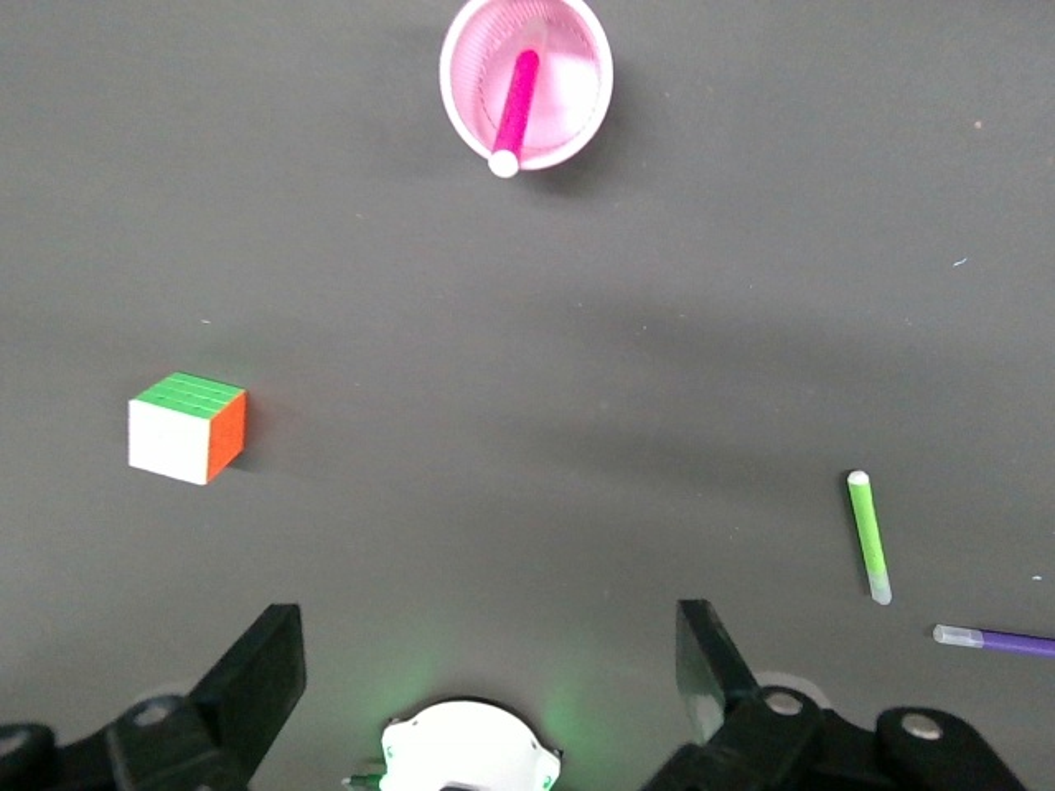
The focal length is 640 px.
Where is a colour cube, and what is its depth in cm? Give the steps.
Pixel: (187, 429)
Endpoints: (128, 413), (244, 442)
Size in pixels = √((244 − 128)² + (442 − 413)²) = 120 px
Physical size ≈ 8.9 cm
Distance from the camera = focal length × physical size ÷ size in pixels = 640 × 8.9 ÷ 120 = 47.5 cm
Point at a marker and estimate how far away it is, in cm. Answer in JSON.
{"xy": [515, 102], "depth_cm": 33.5}
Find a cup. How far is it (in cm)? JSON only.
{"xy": [569, 50], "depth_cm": 39.8}
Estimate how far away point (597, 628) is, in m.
0.595
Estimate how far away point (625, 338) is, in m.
0.481
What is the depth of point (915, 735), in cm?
9.4
